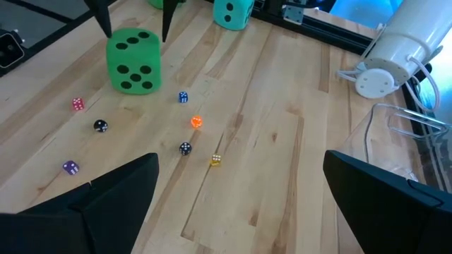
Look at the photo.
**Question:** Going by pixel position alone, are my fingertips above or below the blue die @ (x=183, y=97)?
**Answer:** Below

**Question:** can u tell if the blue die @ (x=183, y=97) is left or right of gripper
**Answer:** Left

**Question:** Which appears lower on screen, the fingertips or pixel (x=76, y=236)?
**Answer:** Pixel (x=76, y=236)

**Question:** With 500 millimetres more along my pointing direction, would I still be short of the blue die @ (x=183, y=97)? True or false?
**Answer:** False

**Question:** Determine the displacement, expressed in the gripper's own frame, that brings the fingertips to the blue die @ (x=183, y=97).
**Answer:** 82 millimetres left, 38 millimetres down, 290 millimetres forward

